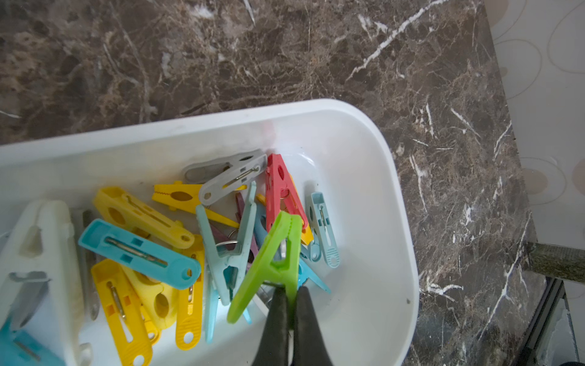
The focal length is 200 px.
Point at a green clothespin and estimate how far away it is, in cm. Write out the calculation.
Position in the image: (279, 272)
Edge pixels: (252, 263), (297, 287)
Span in pixels = sqrt((297 - 252)^2 + (287 - 263)^2) = 51 px
True span: about 2.1 cm
Distance = focal length * true span / span in pixels = 200 * 2.1 / 51 = 8.2 cm
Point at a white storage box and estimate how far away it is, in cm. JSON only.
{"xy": [330, 142], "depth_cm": 14.8}
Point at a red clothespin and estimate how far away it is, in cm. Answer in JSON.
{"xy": [281, 189], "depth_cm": 14.7}
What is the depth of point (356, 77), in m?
0.21
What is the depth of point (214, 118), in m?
0.09
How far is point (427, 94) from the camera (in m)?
0.26
